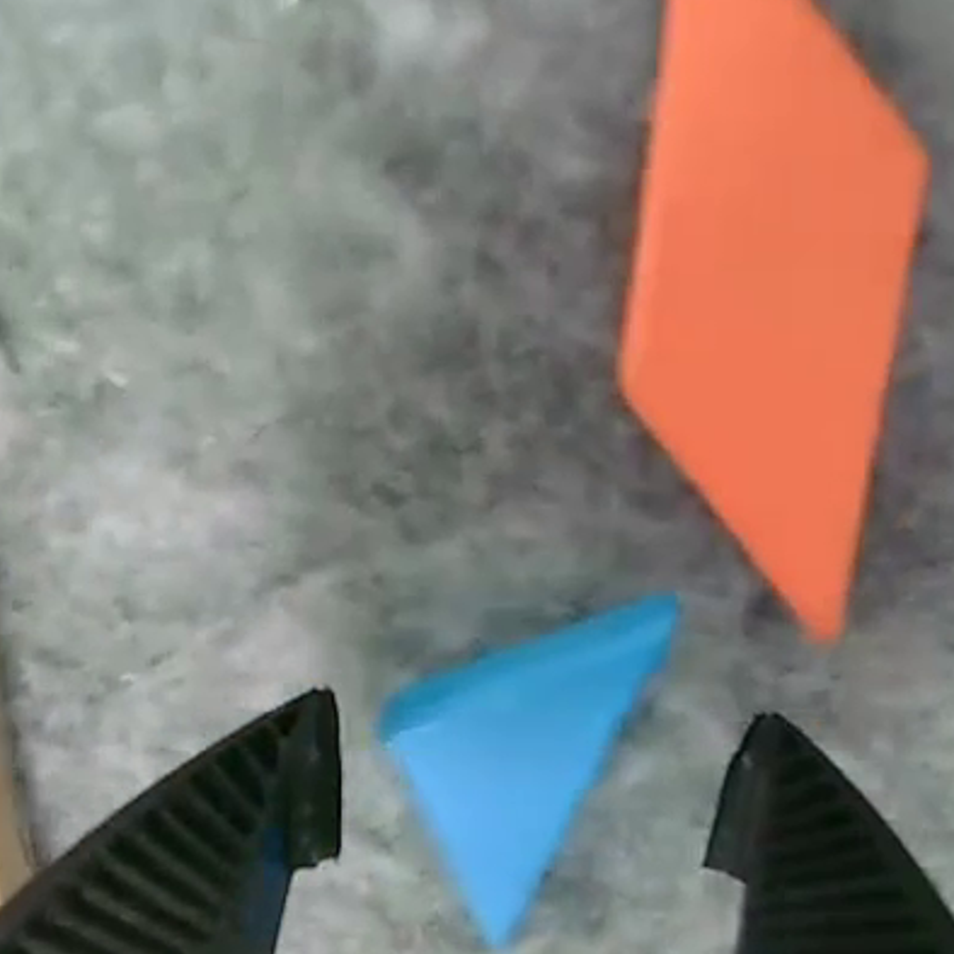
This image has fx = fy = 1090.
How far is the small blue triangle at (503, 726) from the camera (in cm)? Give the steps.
Real size ≈ 2.3 cm
Edge pixels: (421, 681), (597, 779)
Size in the image = √((597 - 421)² + (779 - 681)²) = 201 px
Distance = focal length × real size / size in the image = 1090 × 2.3 / 201 = 12.5 cm
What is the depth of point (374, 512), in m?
0.127
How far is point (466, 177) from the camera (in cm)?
11.5
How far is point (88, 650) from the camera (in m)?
0.138
